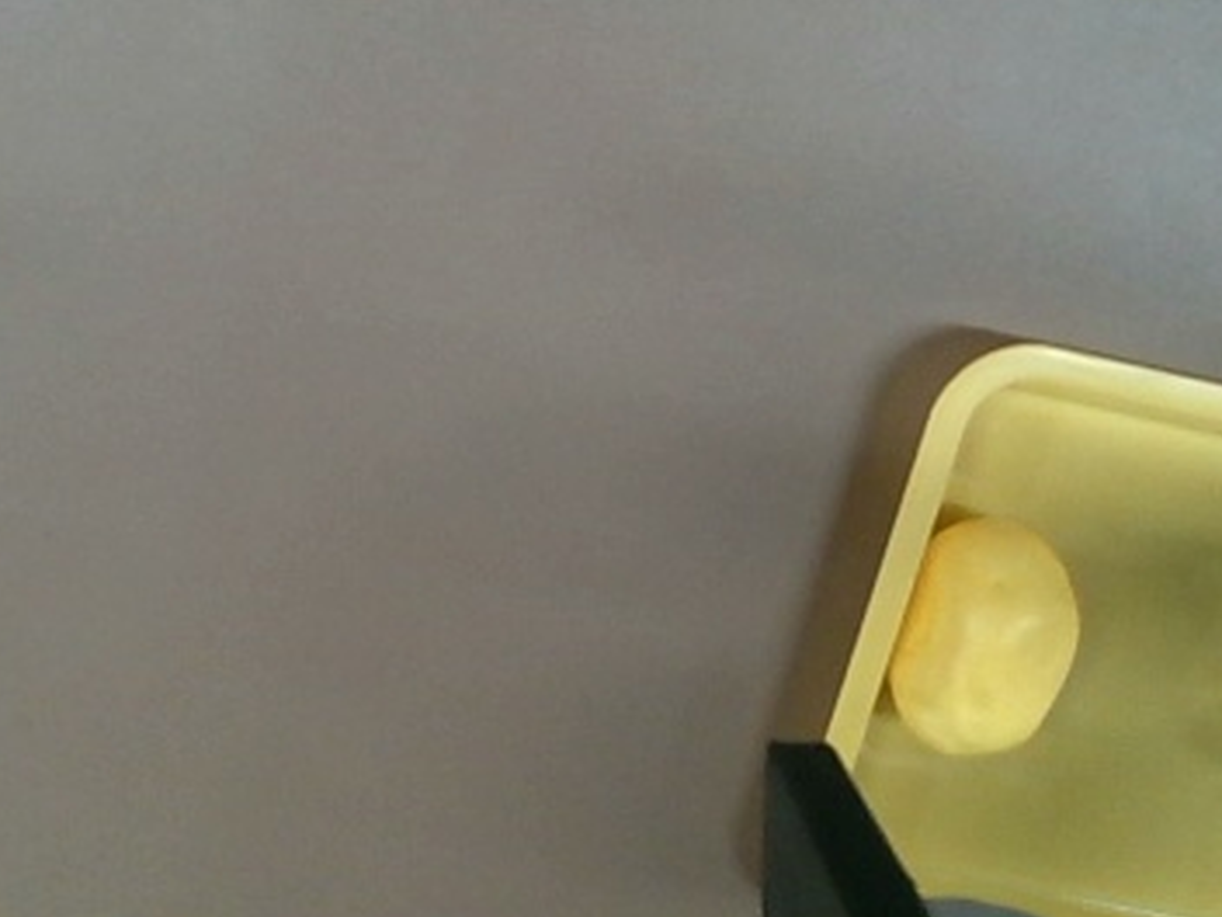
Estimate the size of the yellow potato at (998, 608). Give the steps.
Actual size ≈ 8.8 cm
Endpoints: (951, 751), (1024, 530)
Apparent size = sqrt((1024 - 951)^2 + (751 - 530)^2) = 233 px
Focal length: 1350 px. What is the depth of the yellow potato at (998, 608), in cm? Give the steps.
Depth = focal length * actual size / apparent size = 1350 * 8.8 / 233 = 51.0 cm
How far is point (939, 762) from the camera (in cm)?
55.2
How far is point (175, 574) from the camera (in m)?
0.538
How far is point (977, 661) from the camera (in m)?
0.492
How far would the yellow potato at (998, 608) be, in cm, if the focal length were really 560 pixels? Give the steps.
Depth = focal length * actual size / apparent size = 560 * 8.8 / 233 = 21.2 cm
